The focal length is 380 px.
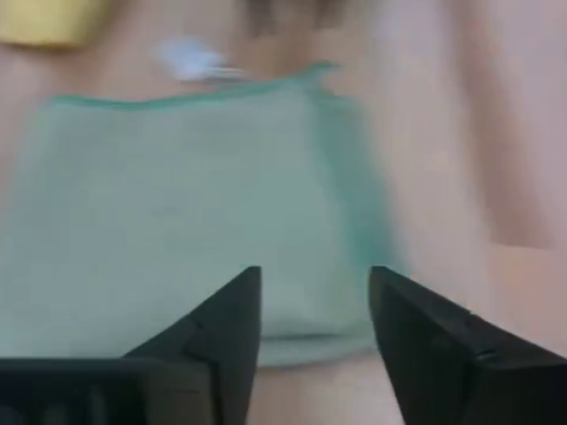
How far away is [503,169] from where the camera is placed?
0.235 m

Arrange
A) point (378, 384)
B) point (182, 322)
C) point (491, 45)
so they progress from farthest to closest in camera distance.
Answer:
1. point (491, 45)
2. point (378, 384)
3. point (182, 322)

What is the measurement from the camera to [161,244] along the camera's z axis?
21.3 cm

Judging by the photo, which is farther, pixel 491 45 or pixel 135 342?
pixel 491 45

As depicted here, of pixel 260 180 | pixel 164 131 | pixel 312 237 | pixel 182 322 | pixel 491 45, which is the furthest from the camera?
pixel 491 45

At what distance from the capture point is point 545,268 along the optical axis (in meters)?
0.199

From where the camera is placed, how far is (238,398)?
0.073 metres

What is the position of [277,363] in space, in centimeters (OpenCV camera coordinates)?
(-0.3, 7.0, 17.7)

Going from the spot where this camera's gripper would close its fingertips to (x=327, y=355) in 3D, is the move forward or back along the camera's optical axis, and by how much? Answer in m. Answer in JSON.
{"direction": "forward", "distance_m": 0.069}

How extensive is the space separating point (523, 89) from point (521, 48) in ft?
0.161

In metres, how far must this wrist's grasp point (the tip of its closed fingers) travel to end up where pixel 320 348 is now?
0.085

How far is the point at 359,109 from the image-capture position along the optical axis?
10.53 inches

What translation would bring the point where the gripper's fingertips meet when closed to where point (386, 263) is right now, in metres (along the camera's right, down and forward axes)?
(0.045, 0.008, 0.094)

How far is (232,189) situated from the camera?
23.3 centimetres

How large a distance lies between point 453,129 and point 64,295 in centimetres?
25.4

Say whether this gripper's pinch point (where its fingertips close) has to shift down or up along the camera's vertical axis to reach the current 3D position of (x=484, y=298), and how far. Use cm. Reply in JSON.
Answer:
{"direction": "down", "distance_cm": 2.4}

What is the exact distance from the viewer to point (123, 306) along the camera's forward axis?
19.4cm

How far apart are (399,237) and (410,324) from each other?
137mm

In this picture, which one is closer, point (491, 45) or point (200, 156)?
point (200, 156)

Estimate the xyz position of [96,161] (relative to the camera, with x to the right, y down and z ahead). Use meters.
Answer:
(-0.122, -0.034, 0.248)

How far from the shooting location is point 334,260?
205 millimetres

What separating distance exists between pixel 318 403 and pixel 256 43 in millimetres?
268

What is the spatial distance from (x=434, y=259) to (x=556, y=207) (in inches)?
3.27

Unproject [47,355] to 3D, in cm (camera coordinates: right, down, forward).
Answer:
(-11.3, 6.9, 18.1)

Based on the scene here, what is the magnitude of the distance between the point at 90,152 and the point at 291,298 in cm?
16.6

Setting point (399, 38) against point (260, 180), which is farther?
point (399, 38)

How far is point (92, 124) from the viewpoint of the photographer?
10.51 inches
